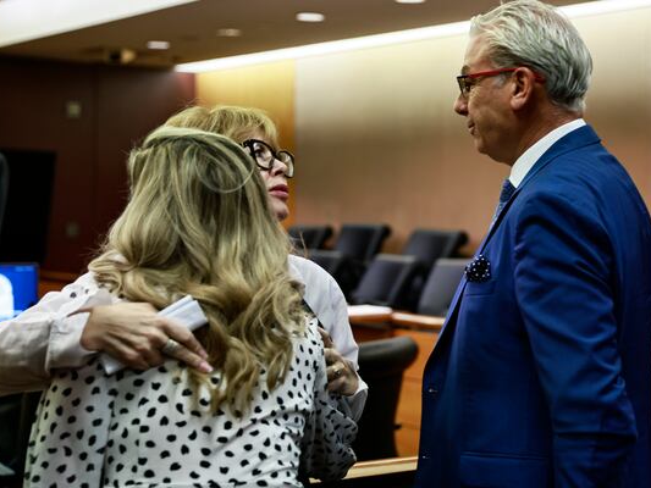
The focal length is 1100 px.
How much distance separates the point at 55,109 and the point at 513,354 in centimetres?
1338

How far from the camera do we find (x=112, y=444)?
1.53 m

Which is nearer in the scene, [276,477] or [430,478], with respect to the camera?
[276,477]

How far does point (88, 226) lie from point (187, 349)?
1374cm

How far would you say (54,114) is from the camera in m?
14.5

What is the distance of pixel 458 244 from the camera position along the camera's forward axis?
10711 millimetres

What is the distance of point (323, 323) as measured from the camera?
212 cm

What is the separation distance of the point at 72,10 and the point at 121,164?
368 centimetres

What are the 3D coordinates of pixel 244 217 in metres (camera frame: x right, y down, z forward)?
(-0.12, -0.04, 1.63)

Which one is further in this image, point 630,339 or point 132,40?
point 132,40

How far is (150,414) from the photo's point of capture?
4.97ft

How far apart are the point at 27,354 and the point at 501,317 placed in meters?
0.77

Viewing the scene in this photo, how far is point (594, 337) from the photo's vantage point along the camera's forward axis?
5.63 ft

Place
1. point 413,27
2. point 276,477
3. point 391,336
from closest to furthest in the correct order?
point 276,477 < point 391,336 < point 413,27

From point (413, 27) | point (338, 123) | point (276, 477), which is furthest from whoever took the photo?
point (338, 123)

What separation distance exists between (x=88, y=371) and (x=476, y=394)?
681 mm

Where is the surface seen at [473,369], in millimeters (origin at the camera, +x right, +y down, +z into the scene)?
(252, 213, 1870)

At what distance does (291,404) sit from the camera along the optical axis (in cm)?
160

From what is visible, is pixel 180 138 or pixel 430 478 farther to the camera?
pixel 430 478

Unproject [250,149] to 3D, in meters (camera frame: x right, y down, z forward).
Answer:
(-0.15, -0.19, 2.16)

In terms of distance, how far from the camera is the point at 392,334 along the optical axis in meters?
5.74

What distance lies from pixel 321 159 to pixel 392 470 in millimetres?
10917

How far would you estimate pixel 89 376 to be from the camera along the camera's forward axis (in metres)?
1.54
